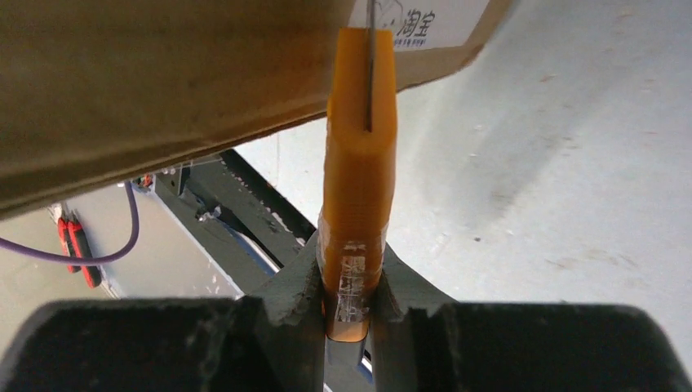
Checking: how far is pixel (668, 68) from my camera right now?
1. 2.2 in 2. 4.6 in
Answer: 2. 4.6 in
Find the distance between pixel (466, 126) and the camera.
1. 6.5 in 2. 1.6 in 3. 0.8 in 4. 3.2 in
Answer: 1. 6.5 in
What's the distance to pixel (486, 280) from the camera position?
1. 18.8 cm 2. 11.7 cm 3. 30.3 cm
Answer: 1. 18.8 cm
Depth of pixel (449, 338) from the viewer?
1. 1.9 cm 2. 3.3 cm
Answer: 2. 3.3 cm
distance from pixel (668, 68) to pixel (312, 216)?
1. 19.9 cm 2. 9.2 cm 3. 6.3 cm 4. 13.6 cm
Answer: 1. 19.9 cm
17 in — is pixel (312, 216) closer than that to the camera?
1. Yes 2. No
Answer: 1. Yes
